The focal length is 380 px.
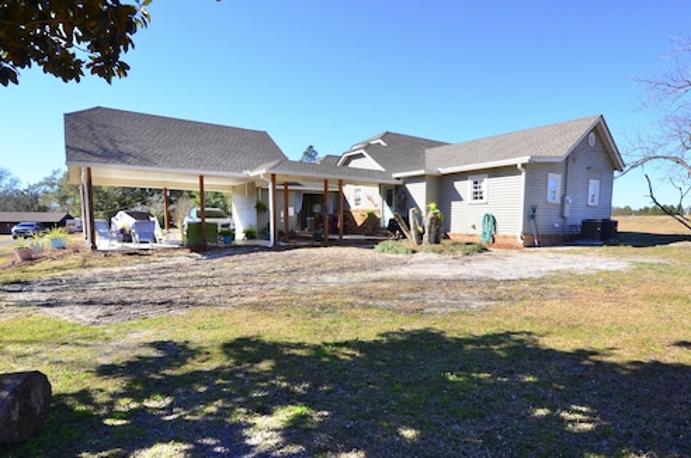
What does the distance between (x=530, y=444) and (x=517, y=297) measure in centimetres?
456

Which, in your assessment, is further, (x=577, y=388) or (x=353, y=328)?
(x=353, y=328)

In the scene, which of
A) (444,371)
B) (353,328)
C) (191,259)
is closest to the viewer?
(444,371)

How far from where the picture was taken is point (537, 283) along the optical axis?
25.8 feet

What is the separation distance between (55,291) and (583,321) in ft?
31.1

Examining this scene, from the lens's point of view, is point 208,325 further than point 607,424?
Yes

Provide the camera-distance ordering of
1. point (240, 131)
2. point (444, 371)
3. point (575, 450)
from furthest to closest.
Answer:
point (240, 131), point (444, 371), point (575, 450)

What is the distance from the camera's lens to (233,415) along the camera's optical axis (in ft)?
9.39

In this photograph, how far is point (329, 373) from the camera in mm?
3566

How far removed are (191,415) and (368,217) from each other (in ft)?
55.3

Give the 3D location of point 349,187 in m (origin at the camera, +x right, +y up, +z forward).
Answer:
(0.16, 2.19, 20.85)

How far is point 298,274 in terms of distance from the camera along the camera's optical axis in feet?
30.7

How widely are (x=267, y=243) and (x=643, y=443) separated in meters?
14.8

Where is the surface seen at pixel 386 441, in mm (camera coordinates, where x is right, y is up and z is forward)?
(272, -1415, 2472)

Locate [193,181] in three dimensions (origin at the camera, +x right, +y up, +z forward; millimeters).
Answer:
(-7250, 2194, 18213)

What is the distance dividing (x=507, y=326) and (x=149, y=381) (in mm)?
4161

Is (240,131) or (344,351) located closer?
(344,351)

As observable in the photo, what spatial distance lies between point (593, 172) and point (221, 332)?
17.6m

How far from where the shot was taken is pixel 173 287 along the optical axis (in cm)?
802

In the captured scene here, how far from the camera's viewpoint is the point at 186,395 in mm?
3173

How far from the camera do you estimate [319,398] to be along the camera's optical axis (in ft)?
10.1

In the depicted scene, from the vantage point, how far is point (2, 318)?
18.5 ft

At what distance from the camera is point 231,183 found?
18464mm
